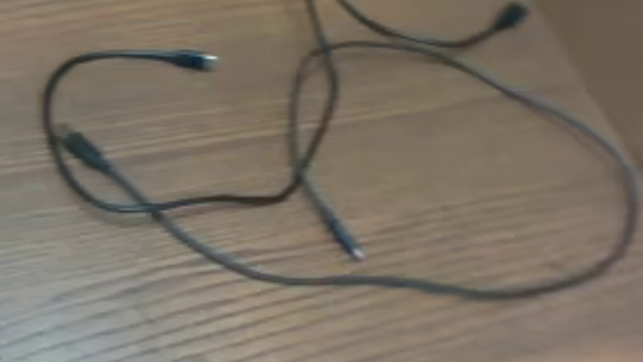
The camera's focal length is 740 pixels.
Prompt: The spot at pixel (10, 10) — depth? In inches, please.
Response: About 21.1 in from the camera.

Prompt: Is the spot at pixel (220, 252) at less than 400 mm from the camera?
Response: No

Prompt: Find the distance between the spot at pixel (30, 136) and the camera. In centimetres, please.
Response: 48.6 cm.

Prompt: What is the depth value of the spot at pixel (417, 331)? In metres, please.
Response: Roughly 0.501 m.

